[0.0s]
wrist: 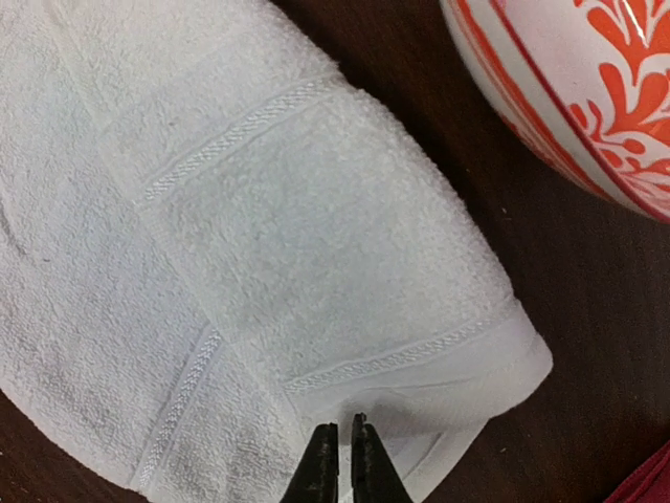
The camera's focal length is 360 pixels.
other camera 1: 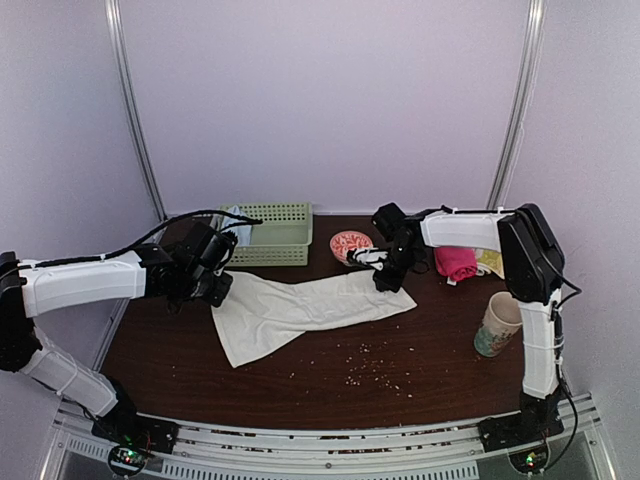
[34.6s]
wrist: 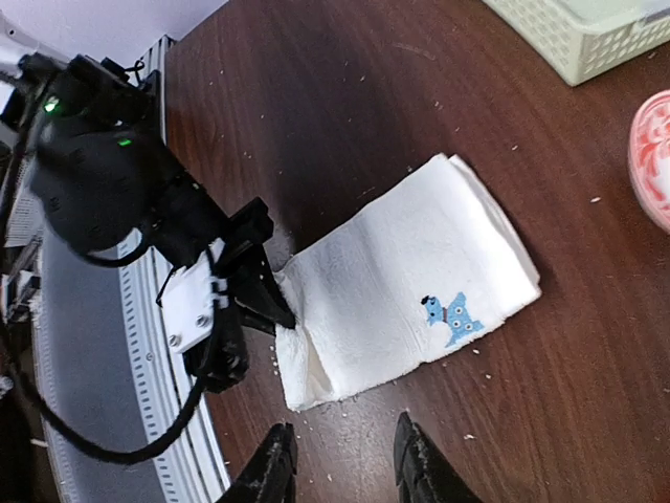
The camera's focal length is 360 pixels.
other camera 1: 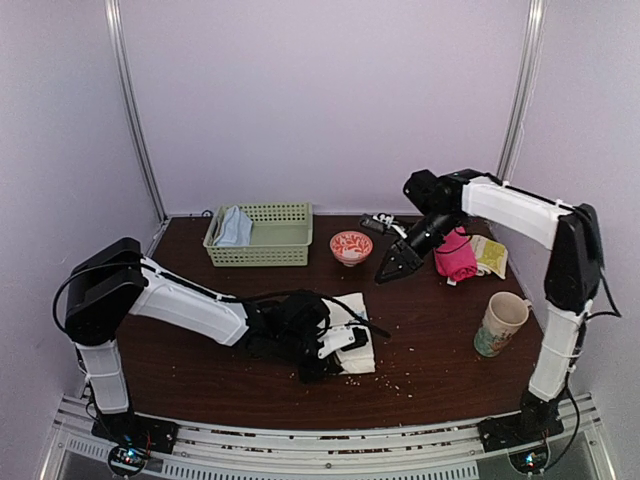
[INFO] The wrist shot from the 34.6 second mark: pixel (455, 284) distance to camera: 25.1 centimeters
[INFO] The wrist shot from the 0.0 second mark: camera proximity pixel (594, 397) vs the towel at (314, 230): the towel at (314, 230)
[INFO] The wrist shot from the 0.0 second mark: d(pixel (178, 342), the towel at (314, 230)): 5.4 centimeters
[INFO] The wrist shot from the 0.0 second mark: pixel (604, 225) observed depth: 11.6 centimeters
